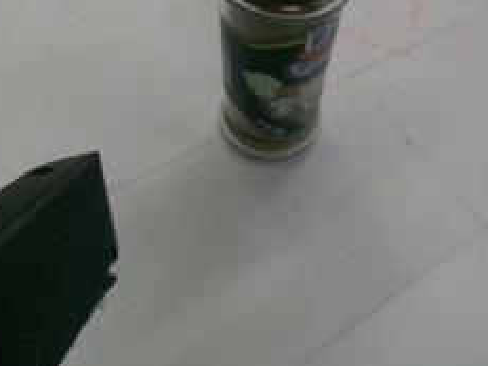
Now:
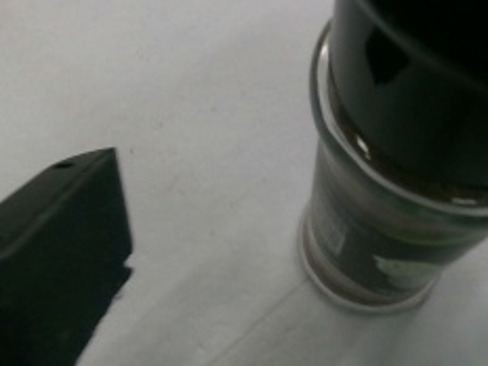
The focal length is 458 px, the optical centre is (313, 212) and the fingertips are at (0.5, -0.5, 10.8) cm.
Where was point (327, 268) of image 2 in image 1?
[231, 113]
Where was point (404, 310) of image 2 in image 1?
[301, 151]
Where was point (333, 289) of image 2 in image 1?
[235, 138]
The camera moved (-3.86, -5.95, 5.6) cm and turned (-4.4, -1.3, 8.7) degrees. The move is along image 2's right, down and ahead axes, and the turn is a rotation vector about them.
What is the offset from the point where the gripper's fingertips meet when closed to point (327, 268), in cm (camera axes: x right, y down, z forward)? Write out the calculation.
Match in image 1: (231, 113)
Lens distortion: small
With the camera's turn undone = (231, 113) rotated by (4.4, 1.3, -8.7) degrees = (223, 89)
Disparity in y = 89 - 268 = -179 px
Pixels from centre = 89 - 212 = -123 px
Depth = (focal length * move down - pixels from centre * move ahead) / disparity = (458 * (-5.95) - (-123) * 5.6) / (-179) = (-2725.1 - (-688.8)) / (-179) = -2036.3 / (-179) = 11.4 cm
Right of the camera = (x - centre x) * depth / focal length = (327 - 313) * 11.4 / 458 = 0.3 cm
Down from the camera = (y - centre y) * depth / focal length = (268 - 212) * 11.4 / 458 = 1.4 cm
From the fingertips = (right, down, depth) - fingertips = (0.3, 1.4, 11.4) - (0.5, -0.5, 10.8) = (-0.2, 1.9, 0.6) cm
Would the fingertips close on that exact spot? no
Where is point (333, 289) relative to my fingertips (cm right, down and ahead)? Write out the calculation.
Match in image 1: (235, 138)
Lens distortion: small
With the camera's turn undone = (235, 138) rotated by (4.4, 1.3, -8.7) degrees = (231, 114)
Disparity in y = 114 - 289 = -175 px
Pixels from centre = 114 - 212 = -98 px
Depth = (focal length * move down - pixels from centre * move ahead) / disparity = (458 * (-5.95) - (-98) * 5.6) / (-175) = (-2725.1 - (-548.8)) / (-175) = -2176.3 / (-175) = 12.4 cm
Right of the camera = (x - centre x) * depth / focal length = (333 - 313) * 12.4 / 458 = 0.5 cm
Down from the camera = (y - centre y) * depth / focal length = (289 - 212) * 12.4 / 458 = 2.1 cm
From the fingertips = (right, down, depth) - fingertips = (0.5, 2.1, 12.4) - (0.5, -0.5, 10.8) = (0.0, 2.6, 1.6) cm
Would the fingertips close on that exact spot? no
